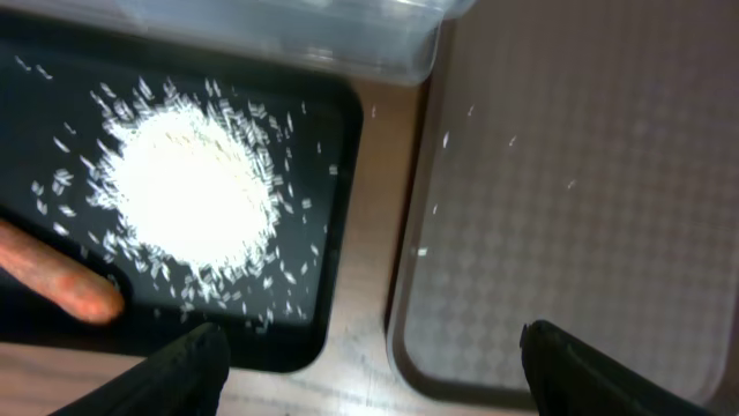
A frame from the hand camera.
Operator: how far in front of the tool tip is the brown tray @ x=573, y=220, along the approach
In centimetres, please. Leave out the unit.
Robot: 18.9
Operator: The brown tray @ x=573, y=220, left of the hand or right of it?
Robot: right
Operator: Work out where to send the fingers, relative to themselves, to reach the black tray @ x=86, y=57. In centimetres, please. Leave out the unit. Positive means right and down and forward.
Robot: (-19.3, -5.4, +19.9)
Operator: The orange stick @ x=58, y=277 — left of the gripper or not?
Robot: Yes.
Operator: What's the along-axis gap between the gripper tips and the orange stick @ x=58, y=277? In centimetres, please. Leave out the unit.
Robot: 11.5
